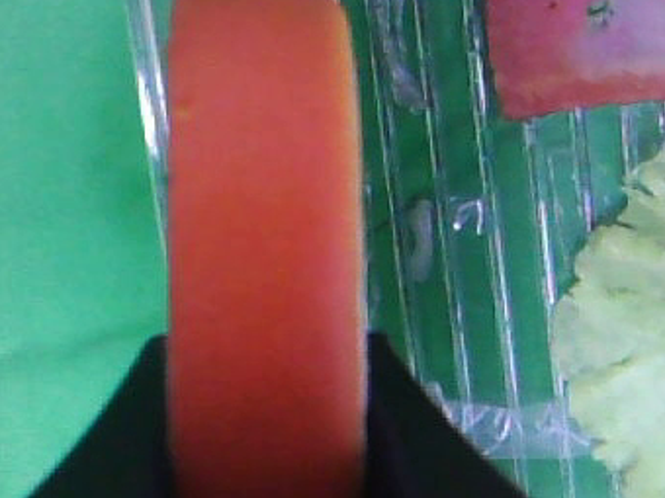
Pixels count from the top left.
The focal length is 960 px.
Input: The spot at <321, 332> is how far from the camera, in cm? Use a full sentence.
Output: The camera sees the spot at <321, 332> at a depth of 8.7 cm.
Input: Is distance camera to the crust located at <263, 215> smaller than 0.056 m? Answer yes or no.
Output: No.
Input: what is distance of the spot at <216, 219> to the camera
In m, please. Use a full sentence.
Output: The camera is separated from the spot at <216, 219> by 0.084 m.
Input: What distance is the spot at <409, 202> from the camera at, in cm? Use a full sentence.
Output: The z-distance from the camera to the spot at <409, 202> is 22.9 cm.
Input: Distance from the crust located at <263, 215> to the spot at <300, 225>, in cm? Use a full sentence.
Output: Taking depth into account, the spot at <300, 225> and the crust located at <263, 215> are 0.3 cm apart.
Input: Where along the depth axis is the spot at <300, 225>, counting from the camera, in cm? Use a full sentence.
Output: The distance from the camera to the spot at <300, 225> is 8.5 cm.
